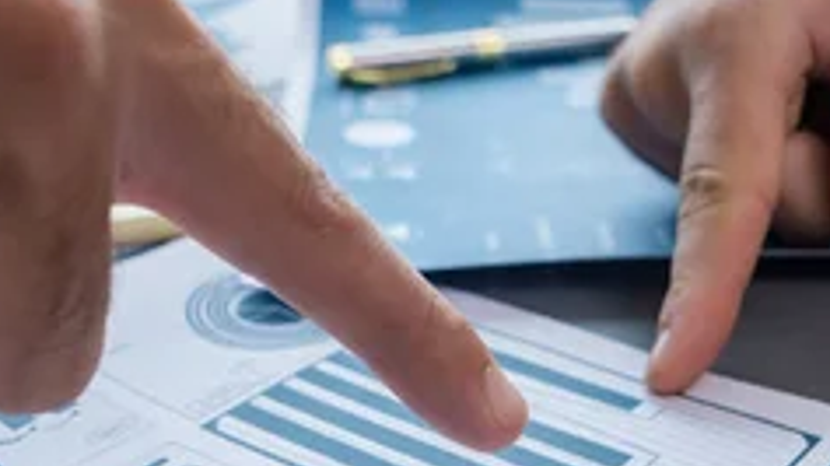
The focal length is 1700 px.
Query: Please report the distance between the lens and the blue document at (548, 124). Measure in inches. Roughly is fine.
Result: The blue document at (548, 124) sits about 23 in away.
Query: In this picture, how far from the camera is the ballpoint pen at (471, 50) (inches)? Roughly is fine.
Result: 25 in from the camera.
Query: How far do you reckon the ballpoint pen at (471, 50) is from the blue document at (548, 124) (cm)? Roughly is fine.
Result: 6 cm or so.
